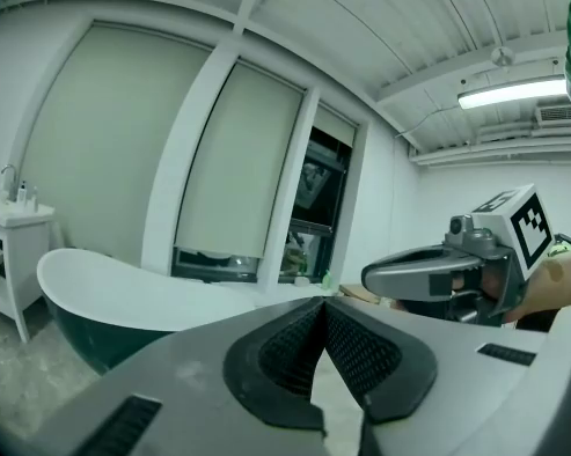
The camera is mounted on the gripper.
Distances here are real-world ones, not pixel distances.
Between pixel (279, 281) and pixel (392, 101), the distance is 2.38 metres.
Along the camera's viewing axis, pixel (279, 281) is 1.91 metres out.
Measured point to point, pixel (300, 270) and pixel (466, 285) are 2.00 metres apart.
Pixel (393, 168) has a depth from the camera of 2.03 metres.
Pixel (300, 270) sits 2.05 metres from the camera.
